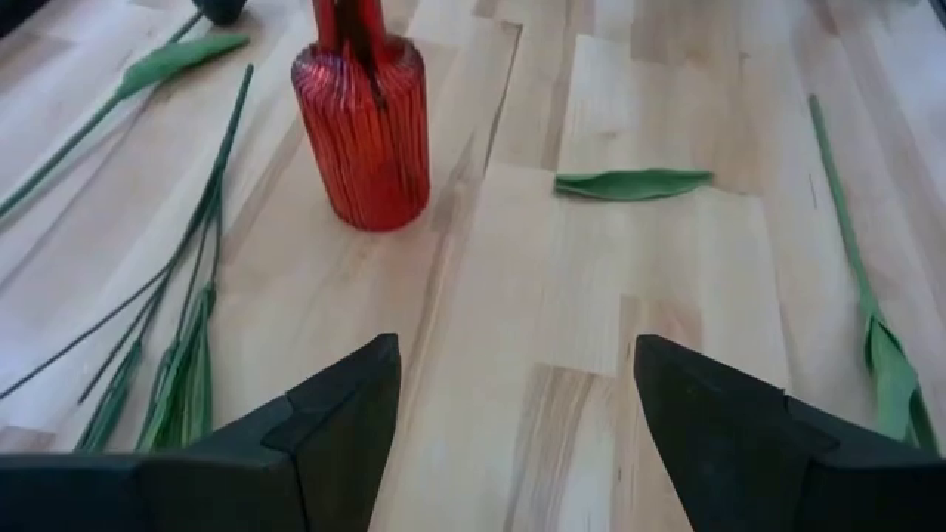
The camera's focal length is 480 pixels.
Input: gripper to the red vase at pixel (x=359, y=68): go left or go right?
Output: Left.
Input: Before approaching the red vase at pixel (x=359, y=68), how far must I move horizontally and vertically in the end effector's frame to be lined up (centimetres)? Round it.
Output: Left: 6 centimetres, up: 7 centimetres.
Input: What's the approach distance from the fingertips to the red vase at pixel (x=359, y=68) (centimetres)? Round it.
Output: Approx. 12 centimetres.
